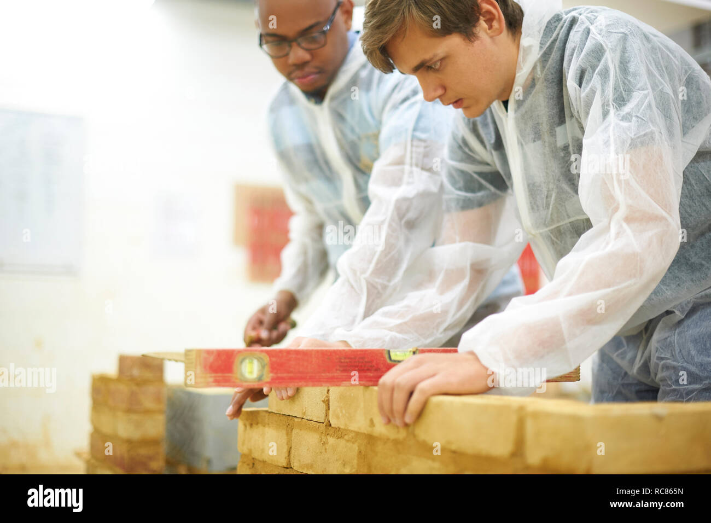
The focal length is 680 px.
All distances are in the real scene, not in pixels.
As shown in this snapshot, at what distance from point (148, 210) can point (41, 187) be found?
584mm

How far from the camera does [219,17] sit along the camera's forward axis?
164 inches

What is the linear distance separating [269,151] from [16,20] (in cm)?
154

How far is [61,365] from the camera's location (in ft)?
12.2

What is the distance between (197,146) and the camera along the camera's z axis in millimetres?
4098

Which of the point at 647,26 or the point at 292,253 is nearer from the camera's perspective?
the point at 647,26

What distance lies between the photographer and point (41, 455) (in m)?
3.58

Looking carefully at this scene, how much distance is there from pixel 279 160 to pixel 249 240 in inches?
85.2

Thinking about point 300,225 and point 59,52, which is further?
point 59,52

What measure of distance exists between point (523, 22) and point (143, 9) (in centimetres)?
322

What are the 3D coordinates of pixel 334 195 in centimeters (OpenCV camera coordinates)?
(-6, -20, 203)

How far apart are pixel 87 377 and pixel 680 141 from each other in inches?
136

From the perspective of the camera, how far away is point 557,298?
3.14 feet

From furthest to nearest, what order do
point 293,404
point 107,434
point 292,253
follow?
point 107,434 → point 292,253 → point 293,404

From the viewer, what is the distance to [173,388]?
281 cm

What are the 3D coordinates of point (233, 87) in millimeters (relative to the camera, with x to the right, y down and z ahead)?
(-752, -1073, 4207)

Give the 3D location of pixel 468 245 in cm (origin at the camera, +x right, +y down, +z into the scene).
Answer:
(24, -3, 144)

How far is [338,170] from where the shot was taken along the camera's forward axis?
1961 mm

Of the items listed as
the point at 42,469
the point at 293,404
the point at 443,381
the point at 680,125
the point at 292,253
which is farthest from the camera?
the point at 42,469

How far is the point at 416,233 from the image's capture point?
62.1 inches

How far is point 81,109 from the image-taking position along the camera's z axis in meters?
3.89
